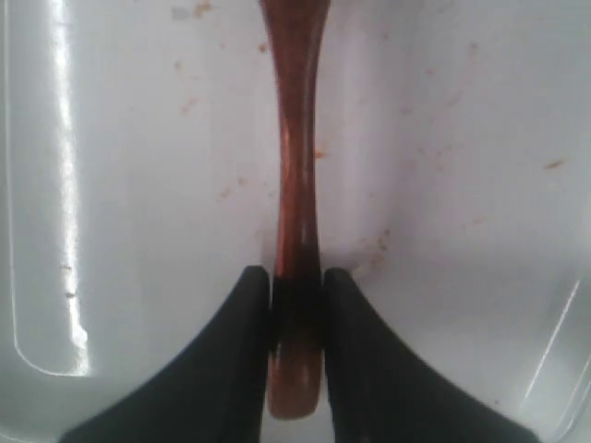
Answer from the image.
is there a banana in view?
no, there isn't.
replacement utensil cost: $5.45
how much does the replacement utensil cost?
the replacement utensil costs $5.45.
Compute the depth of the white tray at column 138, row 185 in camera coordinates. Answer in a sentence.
The z-distance from the camera to the white tray at column 138, row 185 is 12.4 centimeters.
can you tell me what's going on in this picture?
a dark gripper is closed around a long, thin reddish-brown item that looks like a utensil handle. behind it is a pale, shiny surface with raised edges, dotted with small brownish specks.
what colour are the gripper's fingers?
the gripper's fingers are black.
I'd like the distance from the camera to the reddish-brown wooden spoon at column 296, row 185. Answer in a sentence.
In this image, the depth of the reddish-brown wooden spoon at column 296, row 185 is roughly 10.3 centimeters.
